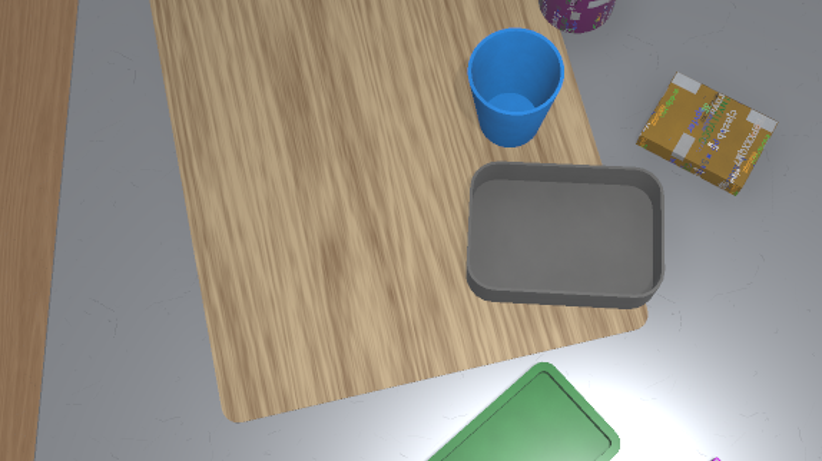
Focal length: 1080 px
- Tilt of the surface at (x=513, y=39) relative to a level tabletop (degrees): 83
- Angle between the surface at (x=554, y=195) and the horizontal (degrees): 0
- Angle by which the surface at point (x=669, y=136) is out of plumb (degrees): 90
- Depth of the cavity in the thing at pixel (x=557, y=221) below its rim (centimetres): 4.0
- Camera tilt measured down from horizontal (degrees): 73
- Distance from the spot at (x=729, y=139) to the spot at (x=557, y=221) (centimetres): 16.4
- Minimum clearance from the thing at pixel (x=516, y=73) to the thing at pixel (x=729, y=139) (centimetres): 8.4
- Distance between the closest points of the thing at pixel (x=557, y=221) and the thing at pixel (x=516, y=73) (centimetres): 2.4
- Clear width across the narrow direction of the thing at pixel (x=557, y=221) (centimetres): 10.9
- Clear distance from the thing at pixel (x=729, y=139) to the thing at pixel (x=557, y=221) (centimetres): 3.5
